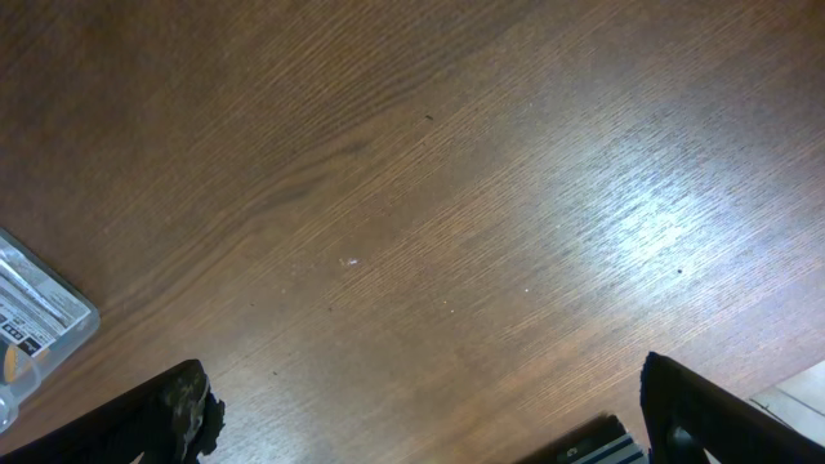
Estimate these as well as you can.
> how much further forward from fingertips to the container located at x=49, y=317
roughly 6.1in
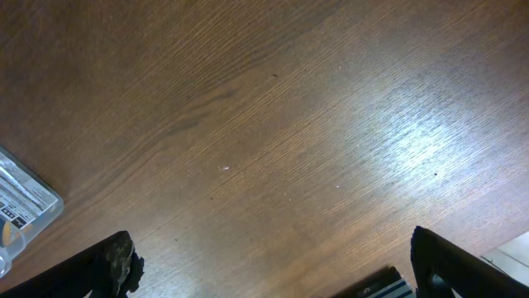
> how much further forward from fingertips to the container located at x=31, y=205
roughly 6.1in
